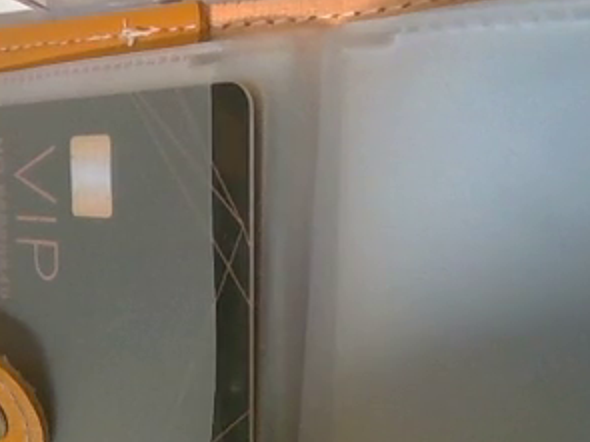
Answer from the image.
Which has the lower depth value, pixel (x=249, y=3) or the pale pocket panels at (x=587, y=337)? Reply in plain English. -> Closer: the pale pocket panels at (x=587, y=337)
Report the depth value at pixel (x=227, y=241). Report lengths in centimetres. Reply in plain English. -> 9.1 centimetres, roughly.
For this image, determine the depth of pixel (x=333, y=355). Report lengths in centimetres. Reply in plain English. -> Somewhere near 8.6 centimetres.
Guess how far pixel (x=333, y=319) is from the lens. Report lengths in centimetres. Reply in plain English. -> The depth is 8.6 centimetres.
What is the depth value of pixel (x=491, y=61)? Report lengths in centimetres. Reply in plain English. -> The depth is 7.6 centimetres.
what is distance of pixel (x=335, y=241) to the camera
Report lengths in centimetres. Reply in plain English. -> Maybe 8.5 centimetres.
